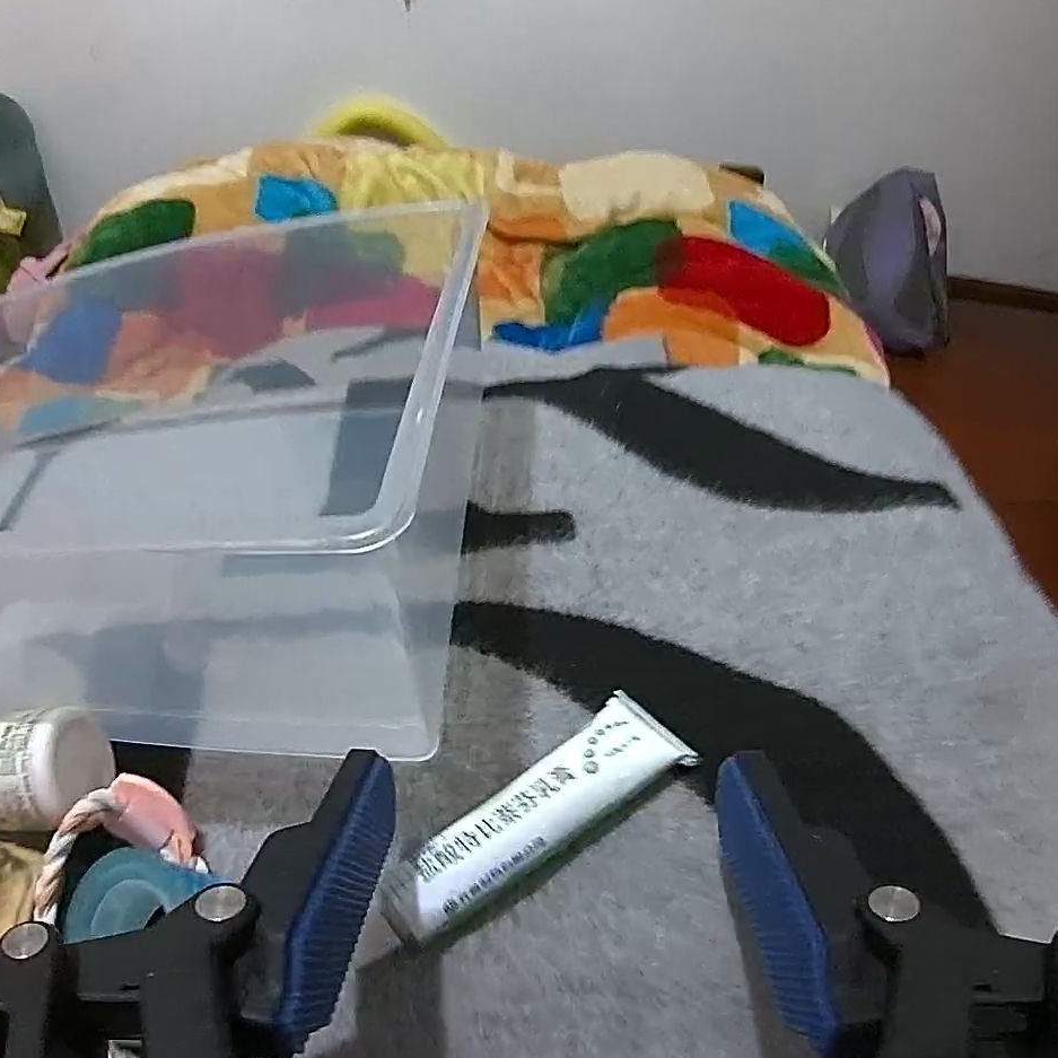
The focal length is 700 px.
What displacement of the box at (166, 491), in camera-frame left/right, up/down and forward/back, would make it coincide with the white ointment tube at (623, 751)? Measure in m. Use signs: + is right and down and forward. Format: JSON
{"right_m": 0.150, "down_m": 0.069, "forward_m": -0.078}
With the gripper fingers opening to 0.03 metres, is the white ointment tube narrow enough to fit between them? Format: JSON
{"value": true}
